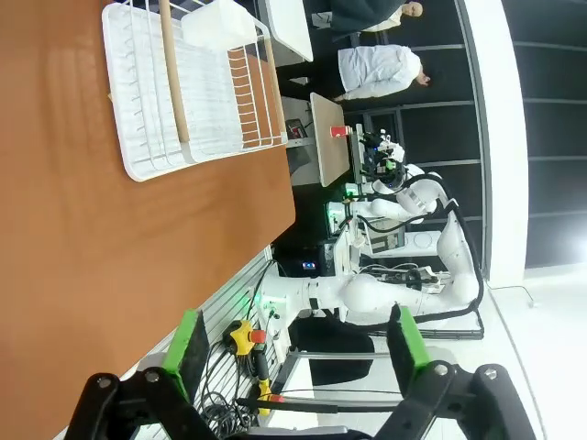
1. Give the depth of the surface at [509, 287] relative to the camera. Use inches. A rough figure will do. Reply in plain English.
The distance between the lens and the surface at [509, 287] is 163 inches.
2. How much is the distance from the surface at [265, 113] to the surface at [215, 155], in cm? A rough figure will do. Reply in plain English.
The estimated distance from the surface at [215, 155] to the surface at [265, 113] is 40 centimetres.
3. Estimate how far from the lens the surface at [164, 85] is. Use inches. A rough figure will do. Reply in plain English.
Looking through the camera, the surface at [164, 85] is about 22 inches away.
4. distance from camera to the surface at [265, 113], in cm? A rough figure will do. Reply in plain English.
Relative to the camera, the surface at [265, 113] sits at a depth of 104 centimetres.
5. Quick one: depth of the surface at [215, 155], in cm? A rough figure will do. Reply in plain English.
The depth of the surface at [215, 155] is 71 centimetres.
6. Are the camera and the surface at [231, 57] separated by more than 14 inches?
yes
